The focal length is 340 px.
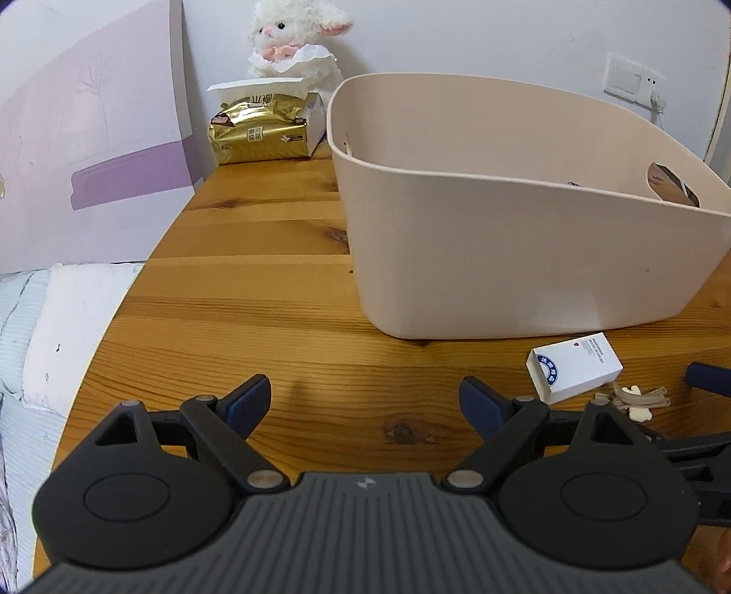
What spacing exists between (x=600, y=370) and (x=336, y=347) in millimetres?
166

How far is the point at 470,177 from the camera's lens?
0.111 m

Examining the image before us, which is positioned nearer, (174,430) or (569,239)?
(174,430)

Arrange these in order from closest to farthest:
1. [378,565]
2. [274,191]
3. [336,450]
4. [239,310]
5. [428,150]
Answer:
1. [378,565]
2. [336,450]
3. [239,310]
4. [428,150]
5. [274,191]

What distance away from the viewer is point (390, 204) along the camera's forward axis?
0.412 ft

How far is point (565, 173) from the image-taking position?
295 mm

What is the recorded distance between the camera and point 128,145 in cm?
48.0

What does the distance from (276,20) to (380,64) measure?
20.4 centimetres

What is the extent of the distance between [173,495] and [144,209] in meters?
0.698

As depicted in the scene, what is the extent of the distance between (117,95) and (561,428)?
2.436ft

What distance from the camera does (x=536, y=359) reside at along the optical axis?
0.180 m

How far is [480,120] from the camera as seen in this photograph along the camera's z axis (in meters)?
0.265

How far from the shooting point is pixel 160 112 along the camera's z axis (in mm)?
449

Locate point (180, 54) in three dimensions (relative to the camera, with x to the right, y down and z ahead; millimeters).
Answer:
(-326, -422, 416)

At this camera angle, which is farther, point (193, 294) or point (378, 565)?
point (193, 294)

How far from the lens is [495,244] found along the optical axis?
135mm

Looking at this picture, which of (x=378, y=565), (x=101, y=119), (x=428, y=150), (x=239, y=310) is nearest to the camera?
(x=378, y=565)

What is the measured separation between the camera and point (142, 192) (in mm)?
543

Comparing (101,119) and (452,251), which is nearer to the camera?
(452,251)

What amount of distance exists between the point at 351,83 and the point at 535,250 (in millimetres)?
191

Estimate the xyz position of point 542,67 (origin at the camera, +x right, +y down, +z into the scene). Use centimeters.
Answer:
(31.3, -40.9, 44.9)

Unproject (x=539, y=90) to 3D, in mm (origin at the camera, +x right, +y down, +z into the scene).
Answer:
(158, -188, 241)

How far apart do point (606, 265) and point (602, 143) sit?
8.79 inches
